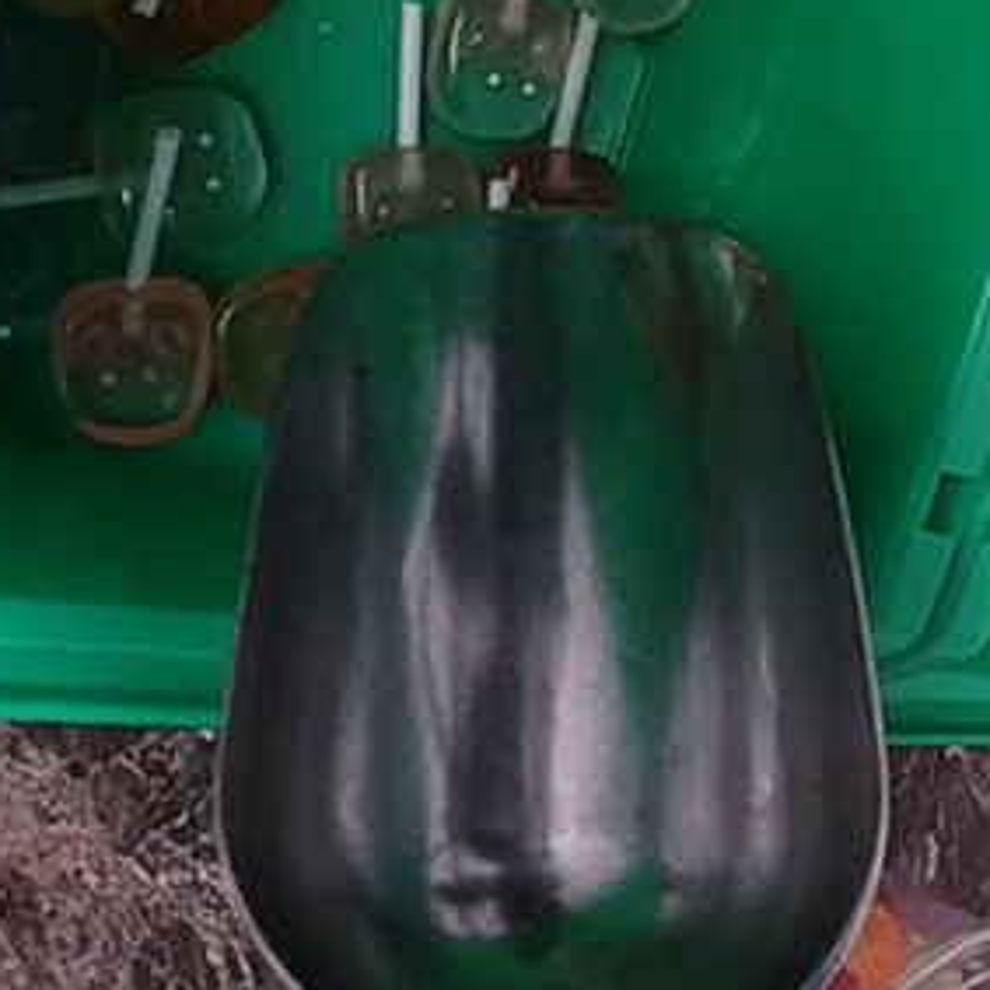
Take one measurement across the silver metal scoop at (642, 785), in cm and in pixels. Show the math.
Physical size ≈ 5.4 cm
Edges: (222, 785), (883, 785)
Apparent size = 883 - 222 = 661 px
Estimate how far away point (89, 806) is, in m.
0.179
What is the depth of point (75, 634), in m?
0.121
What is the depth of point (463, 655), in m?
0.089
